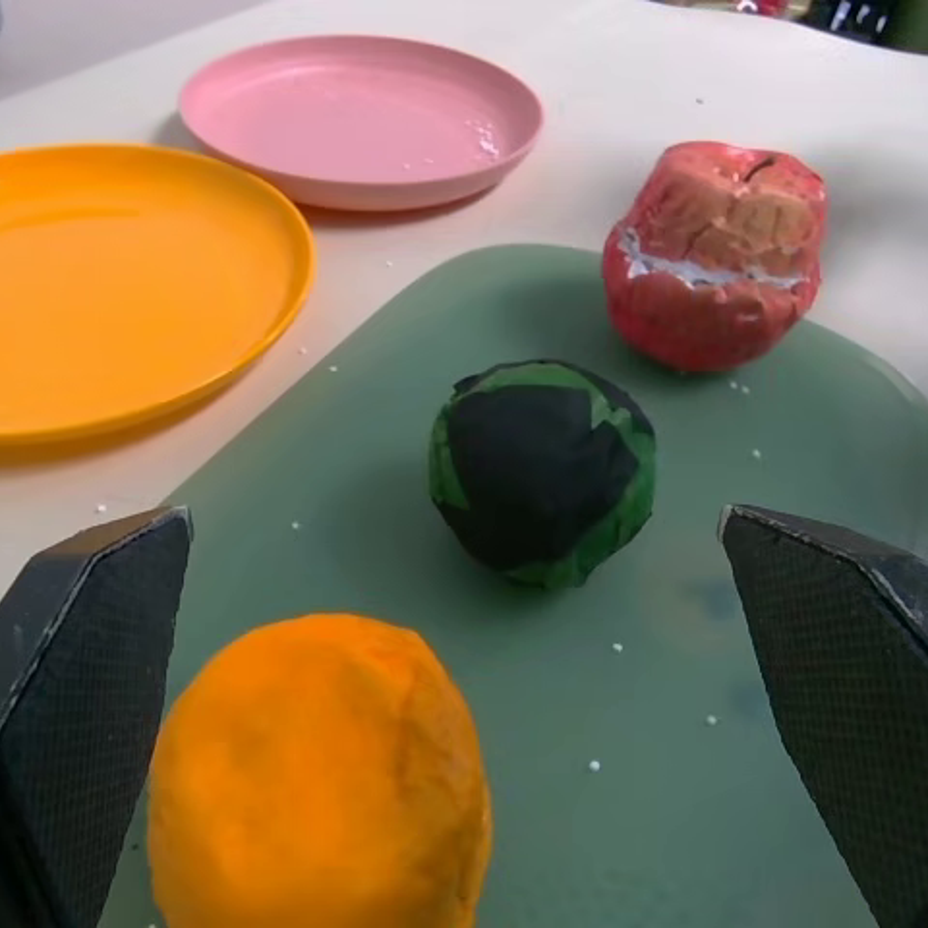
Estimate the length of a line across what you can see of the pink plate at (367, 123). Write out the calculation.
Physical span ≈ 18.7 cm
Edges: (188, 123), (540, 123)
Span in pixels = 540 − 188 = 352 px
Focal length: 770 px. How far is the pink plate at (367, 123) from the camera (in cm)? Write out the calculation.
Depth = focal length × physical span ÷ span in pixels = 770 × 18.7 ÷ 352 = 40.9 cm
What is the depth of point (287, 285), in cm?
30.8
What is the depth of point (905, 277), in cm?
33.9
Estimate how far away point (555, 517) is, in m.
0.184
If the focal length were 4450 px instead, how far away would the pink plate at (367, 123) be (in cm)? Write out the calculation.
Depth = focal length × physical span ÷ span in pixels = 4450 × 18.7 ÷ 352 = 236.4 cm
